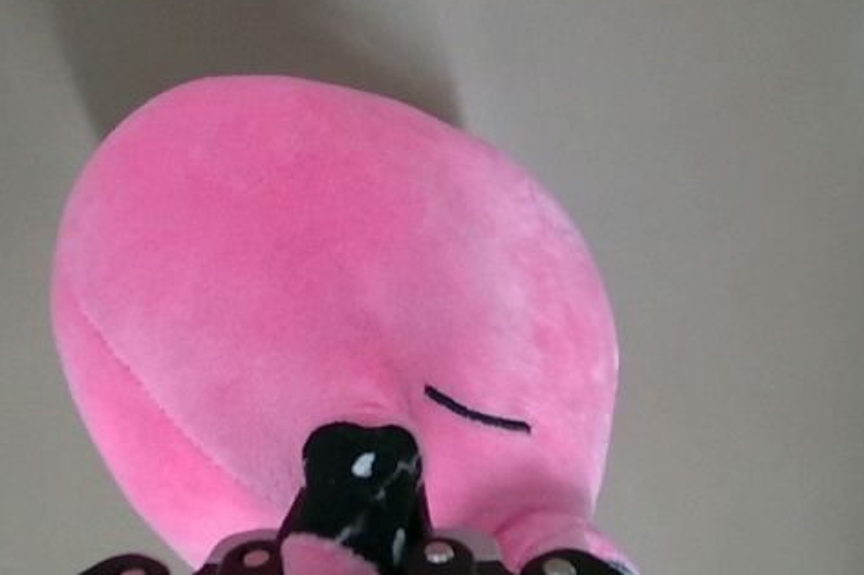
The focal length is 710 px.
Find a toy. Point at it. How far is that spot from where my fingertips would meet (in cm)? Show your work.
Where the fingertips would meet: pixel (366, 498), depth: about 16.4 cm
Toy: pixel (291, 257), depth: about 18.5 cm
Forward = object depth - fingertip depth = 18.5 - 16.4 = 2.1 cm
Right of the fingertips: about -2.1 cm
Down from the fingertips: about -5.5 cm
Distance = sqrt(forward^2 + right^2 + down^2) = sqrt(2.1^2 + (-2.1)^2 + (-5.5)^2) = 6.3 cm
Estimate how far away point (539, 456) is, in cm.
17.6
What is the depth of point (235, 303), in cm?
17.7
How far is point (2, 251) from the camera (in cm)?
36.3
